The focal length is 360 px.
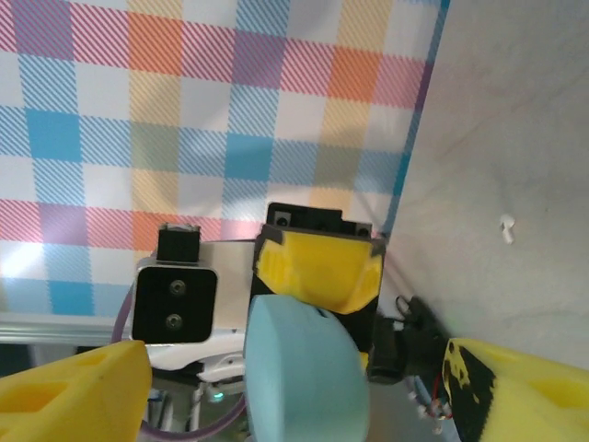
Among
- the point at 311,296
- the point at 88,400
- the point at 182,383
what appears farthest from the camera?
the point at 182,383

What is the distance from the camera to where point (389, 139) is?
71.1 cm

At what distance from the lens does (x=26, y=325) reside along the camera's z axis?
0.779m

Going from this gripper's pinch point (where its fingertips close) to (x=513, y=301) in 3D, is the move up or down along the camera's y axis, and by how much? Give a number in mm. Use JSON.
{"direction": "down", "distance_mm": 52}

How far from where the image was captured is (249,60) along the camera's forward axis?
629 millimetres

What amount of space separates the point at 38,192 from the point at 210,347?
1.665 feet

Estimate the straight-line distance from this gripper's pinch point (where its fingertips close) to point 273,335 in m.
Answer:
0.008

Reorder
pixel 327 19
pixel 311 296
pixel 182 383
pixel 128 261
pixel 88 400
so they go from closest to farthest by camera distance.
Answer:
pixel 88 400 → pixel 311 296 → pixel 182 383 → pixel 327 19 → pixel 128 261

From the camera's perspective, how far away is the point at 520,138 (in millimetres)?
404

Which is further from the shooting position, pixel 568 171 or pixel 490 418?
pixel 568 171

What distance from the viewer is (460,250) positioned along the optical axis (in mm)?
493

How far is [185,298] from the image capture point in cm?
18.7

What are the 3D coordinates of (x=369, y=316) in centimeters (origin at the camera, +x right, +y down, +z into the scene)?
(3.7, 4.4, 16.9)

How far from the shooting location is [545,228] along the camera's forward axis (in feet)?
1.182

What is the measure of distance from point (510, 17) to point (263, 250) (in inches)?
18.36

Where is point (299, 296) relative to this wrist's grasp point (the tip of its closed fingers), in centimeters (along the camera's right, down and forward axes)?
(0.2, -1.1, 2.5)

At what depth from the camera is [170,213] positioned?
722 millimetres

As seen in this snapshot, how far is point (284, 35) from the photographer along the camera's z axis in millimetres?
620

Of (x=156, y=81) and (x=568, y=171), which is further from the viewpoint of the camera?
(x=156, y=81)

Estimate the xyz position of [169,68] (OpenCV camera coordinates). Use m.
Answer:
(-0.208, -0.265, 0.621)

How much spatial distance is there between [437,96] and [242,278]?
1.702 feet

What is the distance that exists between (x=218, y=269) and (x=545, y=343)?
33.5 centimetres

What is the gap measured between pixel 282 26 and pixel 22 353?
1.067 metres

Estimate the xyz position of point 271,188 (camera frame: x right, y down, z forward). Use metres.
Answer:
(-0.038, -0.068, 0.723)

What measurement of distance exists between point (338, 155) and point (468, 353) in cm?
65.4

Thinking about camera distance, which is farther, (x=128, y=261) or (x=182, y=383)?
(x=128, y=261)

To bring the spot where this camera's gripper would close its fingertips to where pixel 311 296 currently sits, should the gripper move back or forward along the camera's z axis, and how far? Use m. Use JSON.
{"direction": "forward", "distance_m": 0.024}
